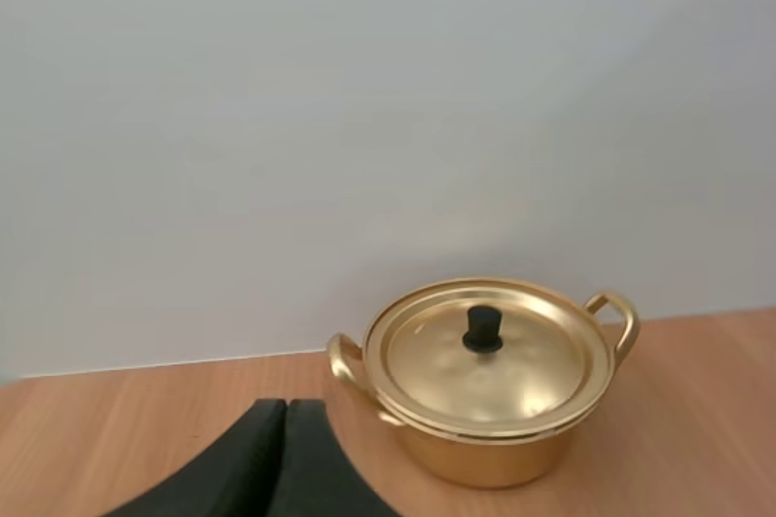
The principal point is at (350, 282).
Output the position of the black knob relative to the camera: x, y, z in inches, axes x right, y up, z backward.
(3.5, -1.5, -15.0)
